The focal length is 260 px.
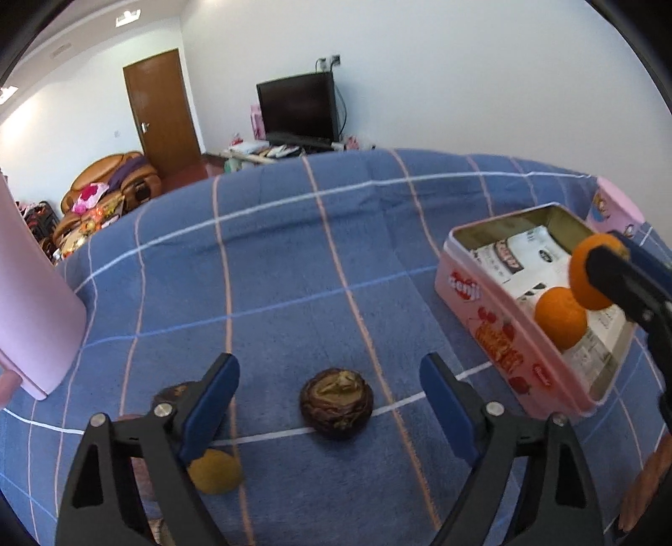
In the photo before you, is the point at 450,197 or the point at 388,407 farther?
the point at 450,197

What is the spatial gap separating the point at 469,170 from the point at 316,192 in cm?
16.6

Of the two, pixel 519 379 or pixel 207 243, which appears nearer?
pixel 519 379

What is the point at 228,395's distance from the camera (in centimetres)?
9.6

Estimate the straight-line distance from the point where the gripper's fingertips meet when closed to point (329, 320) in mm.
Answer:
42

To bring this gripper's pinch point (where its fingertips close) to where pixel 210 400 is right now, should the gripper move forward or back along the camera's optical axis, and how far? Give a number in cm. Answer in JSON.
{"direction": "back", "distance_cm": 5.1}

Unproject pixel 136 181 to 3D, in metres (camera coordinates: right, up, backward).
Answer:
(-2.166, 1.190, -2.116)

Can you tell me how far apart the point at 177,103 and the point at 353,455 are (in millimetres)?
4421

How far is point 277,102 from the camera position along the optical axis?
139.7cm

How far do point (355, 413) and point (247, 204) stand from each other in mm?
182

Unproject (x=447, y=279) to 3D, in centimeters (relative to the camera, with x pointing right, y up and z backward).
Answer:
(8.2, 0.5, -16.4)

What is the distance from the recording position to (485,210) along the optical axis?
0.22 meters

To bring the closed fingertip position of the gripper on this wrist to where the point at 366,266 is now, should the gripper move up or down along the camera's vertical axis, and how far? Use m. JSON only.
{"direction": "up", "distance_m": 0.051}

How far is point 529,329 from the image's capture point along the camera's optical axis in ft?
0.33

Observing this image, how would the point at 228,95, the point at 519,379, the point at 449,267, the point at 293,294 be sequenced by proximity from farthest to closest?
the point at 228,95
the point at 293,294
the point at 449,267
the point at 519,379

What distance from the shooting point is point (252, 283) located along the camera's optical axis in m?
0.20

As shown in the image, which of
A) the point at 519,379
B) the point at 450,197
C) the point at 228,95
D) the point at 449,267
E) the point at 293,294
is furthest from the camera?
the point at 228,95

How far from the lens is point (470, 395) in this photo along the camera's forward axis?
7.4 centimetres

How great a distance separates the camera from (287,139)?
1.55 m

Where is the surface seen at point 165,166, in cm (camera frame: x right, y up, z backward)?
(-249.7, 185.4, -303.5)

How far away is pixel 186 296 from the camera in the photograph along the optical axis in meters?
0.19

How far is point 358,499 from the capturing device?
92 millimetres

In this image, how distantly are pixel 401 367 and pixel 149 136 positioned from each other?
4277 mm

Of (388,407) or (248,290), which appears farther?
(248,290)

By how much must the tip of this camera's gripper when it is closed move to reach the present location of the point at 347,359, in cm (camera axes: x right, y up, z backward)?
(1.2, -0.9, -1.9)

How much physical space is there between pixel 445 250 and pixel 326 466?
14.8 centimetres

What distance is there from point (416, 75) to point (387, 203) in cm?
115.9
